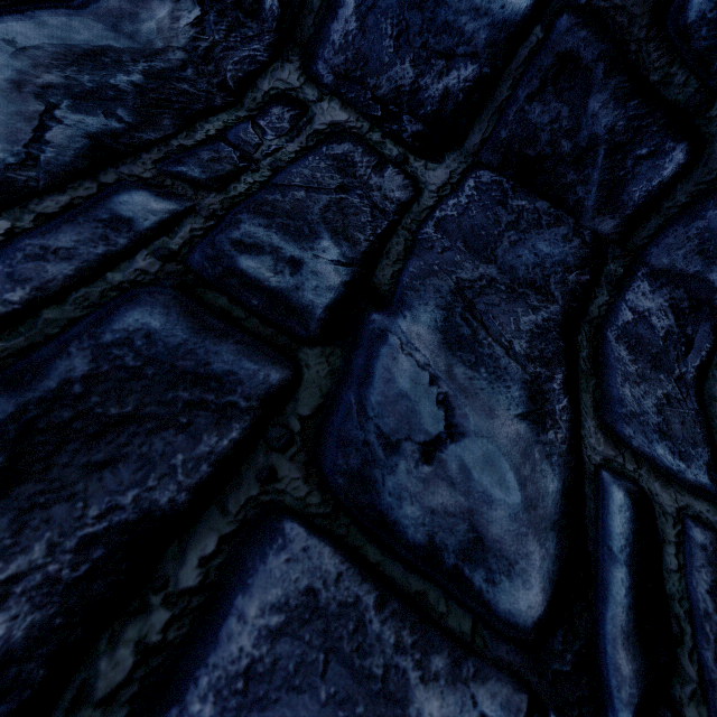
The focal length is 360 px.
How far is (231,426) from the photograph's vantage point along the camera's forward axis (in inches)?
23.9

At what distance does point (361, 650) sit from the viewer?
1.67 ft

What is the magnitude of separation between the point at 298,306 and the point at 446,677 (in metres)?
0.69

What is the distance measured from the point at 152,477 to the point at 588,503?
0.84 metres

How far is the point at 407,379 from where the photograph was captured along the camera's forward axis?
0.78 metres

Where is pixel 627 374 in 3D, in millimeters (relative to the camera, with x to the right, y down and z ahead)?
(787, 47, 1047)

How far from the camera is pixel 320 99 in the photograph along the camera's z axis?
45.2 inches

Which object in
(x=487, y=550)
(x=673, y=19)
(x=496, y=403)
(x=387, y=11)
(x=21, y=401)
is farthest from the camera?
(x=387, y=11)

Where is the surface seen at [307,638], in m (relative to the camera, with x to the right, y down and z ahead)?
(-0.07, 0.39, 0.50)

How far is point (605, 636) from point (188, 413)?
82 centimetres

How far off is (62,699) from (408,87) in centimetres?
154

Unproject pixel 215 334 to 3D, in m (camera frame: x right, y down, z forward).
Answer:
(-0.27, -0.05, 0.68)

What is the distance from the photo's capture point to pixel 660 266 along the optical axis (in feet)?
3.89

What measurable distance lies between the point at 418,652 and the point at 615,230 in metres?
1.31

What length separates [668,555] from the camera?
0.77m

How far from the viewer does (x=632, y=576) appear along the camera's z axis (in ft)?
2.33

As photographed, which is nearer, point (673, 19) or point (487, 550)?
point (487, 550)

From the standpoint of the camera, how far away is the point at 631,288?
3.83 feet

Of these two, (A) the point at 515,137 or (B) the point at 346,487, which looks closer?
(B) the point at 346,487

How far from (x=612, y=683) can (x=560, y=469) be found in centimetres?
35

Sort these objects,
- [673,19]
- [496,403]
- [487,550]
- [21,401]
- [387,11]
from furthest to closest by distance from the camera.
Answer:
[387,11], [673,19], [496,403], [487,550], [21,401]

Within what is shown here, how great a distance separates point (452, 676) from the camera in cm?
53

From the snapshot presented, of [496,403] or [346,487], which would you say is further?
[496,403]
